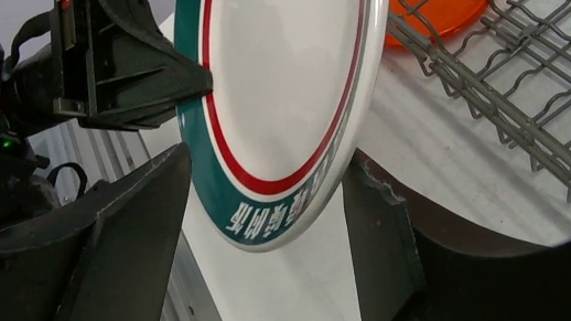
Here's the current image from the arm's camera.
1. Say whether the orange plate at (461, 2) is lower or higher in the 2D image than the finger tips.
higher
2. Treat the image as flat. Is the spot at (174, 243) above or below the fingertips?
below
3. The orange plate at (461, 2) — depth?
15.4 inches
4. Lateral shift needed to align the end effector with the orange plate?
right: 6.6 inches
